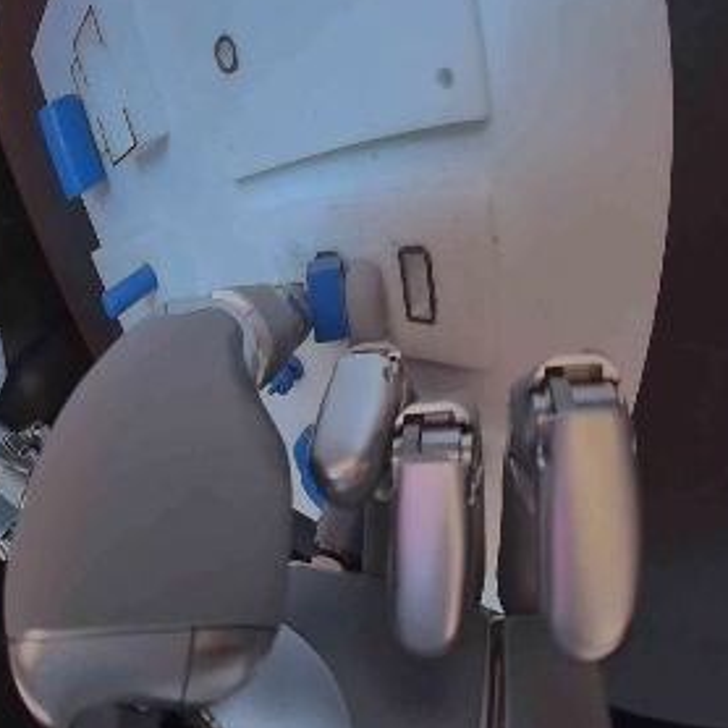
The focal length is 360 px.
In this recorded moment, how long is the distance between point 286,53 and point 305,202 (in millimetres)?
45

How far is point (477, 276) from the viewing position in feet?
0.36

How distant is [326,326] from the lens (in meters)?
0.13

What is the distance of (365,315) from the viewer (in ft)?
0.41

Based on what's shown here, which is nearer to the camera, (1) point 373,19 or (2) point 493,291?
(1) point 373,19

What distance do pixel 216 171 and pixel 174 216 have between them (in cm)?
5.0

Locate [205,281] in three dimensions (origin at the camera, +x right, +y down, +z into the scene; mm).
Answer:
(-92, -39, 192)

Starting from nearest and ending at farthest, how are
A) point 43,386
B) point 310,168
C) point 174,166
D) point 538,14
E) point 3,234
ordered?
point 538,14 → point 310,168 → point 174,166 → point 3,234 → point 43,386

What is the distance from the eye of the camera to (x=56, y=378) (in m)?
0.81

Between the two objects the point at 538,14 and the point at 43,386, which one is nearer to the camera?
the point at 538,14

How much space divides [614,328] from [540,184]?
0.141 ft

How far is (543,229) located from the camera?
9.8cm

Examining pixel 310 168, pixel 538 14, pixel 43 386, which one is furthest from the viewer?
pixel 43 386

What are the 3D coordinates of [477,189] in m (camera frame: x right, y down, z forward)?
(0.035, -0.041, 0.100)

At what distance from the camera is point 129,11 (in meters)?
0.11

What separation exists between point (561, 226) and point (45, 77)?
0.36m

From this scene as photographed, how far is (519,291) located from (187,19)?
0.15 metres

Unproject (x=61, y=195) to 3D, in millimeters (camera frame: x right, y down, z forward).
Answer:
(-309, -145, 265)

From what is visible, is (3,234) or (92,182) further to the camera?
(3,234)

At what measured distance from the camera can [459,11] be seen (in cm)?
7.5

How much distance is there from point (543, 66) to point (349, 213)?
0.237ft

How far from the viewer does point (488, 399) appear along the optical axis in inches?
5.39

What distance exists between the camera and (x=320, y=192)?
130 millimetres
